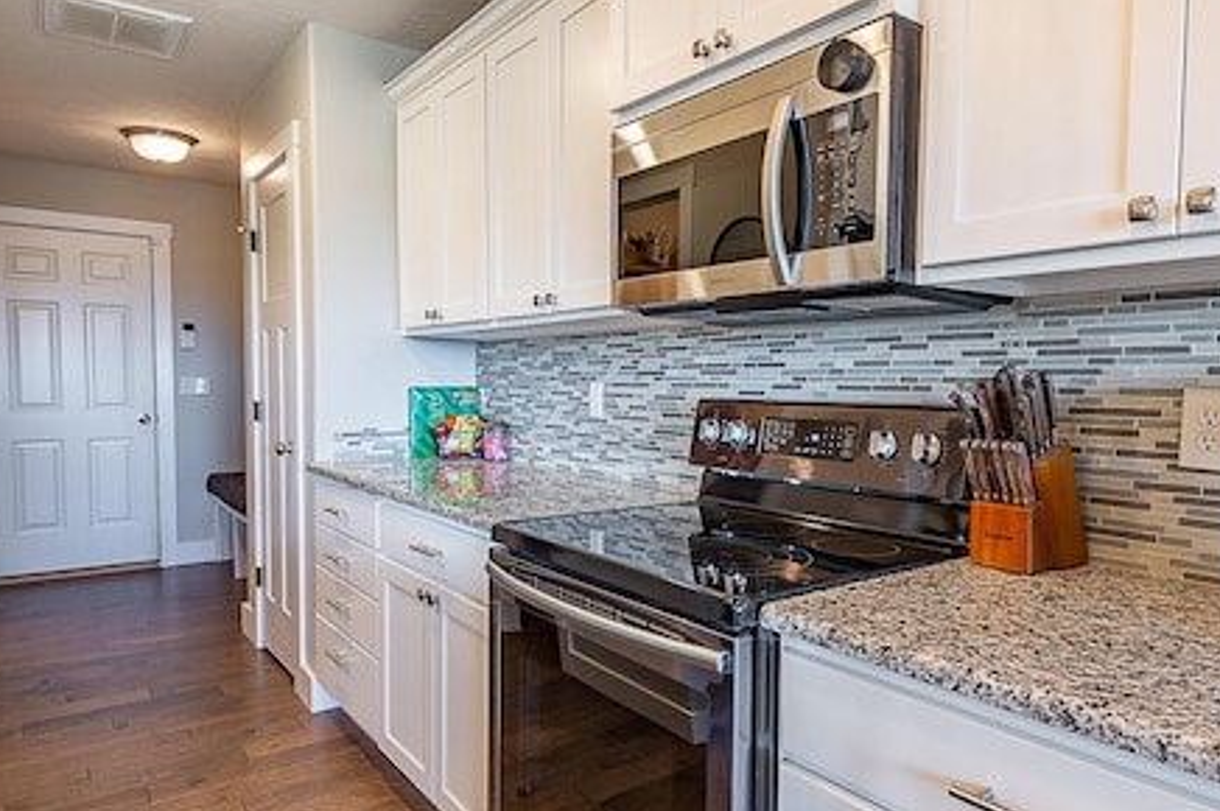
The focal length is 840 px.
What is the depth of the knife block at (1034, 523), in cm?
128.9
